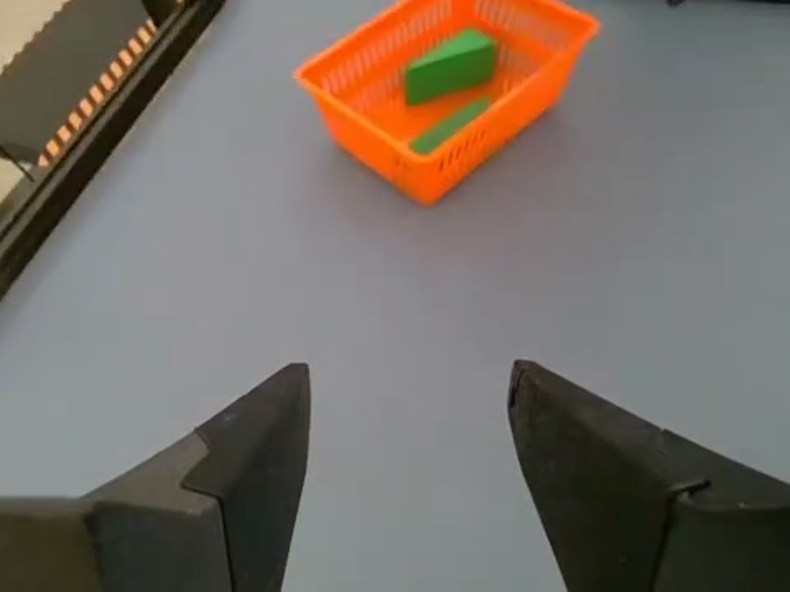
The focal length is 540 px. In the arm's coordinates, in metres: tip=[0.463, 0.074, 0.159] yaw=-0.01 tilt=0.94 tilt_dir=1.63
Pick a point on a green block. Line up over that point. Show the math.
Green block: pixel (451, 68)
Going straight down, the gripper lands at: (417, 538)
Error right in the picture: about 0.040 m
Error up in the picture: about 0.275 m
Picture right, in the arm's axes = (cos(yaw), sin(yaw)) = (cos(-0.01), sin(-0.01)) = (1.000, -0.010)
Picture up, in the arm's axes = (-sin(yaw), cos(yaw)) = (0.010, 1.000)
Move = error right * picture right + error up * picture up = 0.040 * (1.000, -0.010) + 0.275 * (0.010, 1.000) = (0.043, 0.275) m
Target = tip + move = (0.463, 0.074) + (0.043, 0.275) = (0.506, 0.349) m
Length of the move = sqrt(0.043^2 + 0.275^2) = 0.278 m
Already lined up (within 0.02 m)? 0.278 >= 0.02, so no
